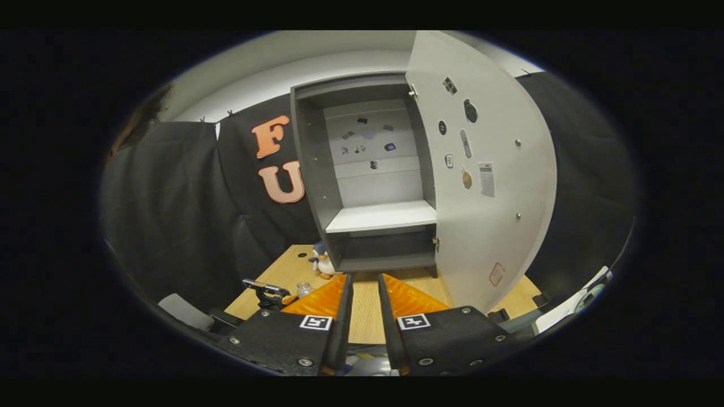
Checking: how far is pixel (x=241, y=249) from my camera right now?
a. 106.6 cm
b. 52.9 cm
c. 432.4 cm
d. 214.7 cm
a. 106.6 cm
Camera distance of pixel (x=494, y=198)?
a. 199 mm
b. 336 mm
a. 199 mm
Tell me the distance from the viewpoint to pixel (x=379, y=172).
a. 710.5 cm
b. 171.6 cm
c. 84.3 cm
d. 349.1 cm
c. 84.3 cm
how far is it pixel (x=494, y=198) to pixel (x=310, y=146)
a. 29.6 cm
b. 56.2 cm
b. 56.2 cm
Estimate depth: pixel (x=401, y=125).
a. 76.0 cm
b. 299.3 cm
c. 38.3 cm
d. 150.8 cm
a. 76.0 cm
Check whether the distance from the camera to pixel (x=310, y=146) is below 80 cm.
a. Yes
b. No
a. Yes
